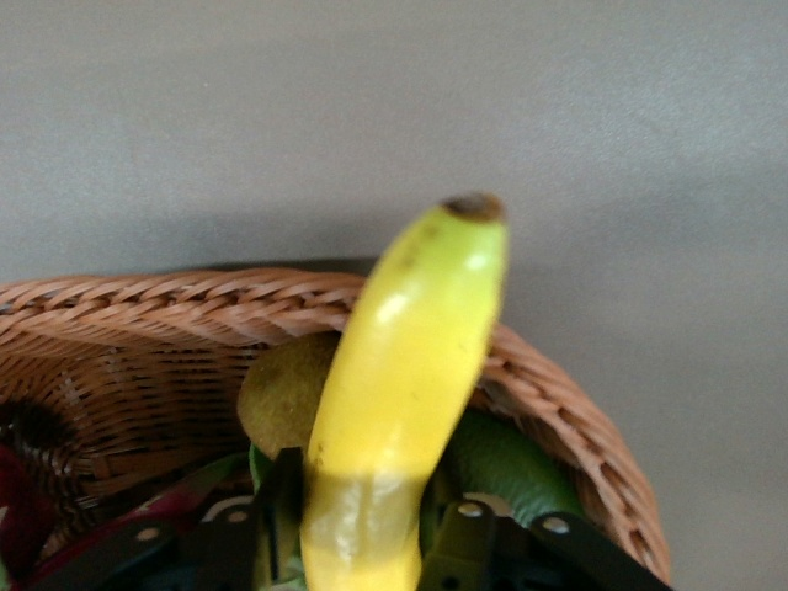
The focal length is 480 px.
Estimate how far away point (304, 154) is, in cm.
21.0
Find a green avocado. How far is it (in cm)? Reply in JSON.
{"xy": [511, 462], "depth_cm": 16.3}
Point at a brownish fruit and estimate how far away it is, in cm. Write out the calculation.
Position in the image: (285, 394)
Edge pixels: (262, 453), (297, 337)
Size in pixels = sqrt((297 - 262)^2 + (453 - 337)^2) = 121 px
Physical size ≈ 4.4 cm
Depth = focal length * physical size / size in pixels = 480 * 4.4 / 121 = 17.5 cm
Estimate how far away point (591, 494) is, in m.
0.161
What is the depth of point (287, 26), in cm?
19.9
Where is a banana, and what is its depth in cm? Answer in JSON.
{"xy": [400, 394], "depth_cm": 12.2}
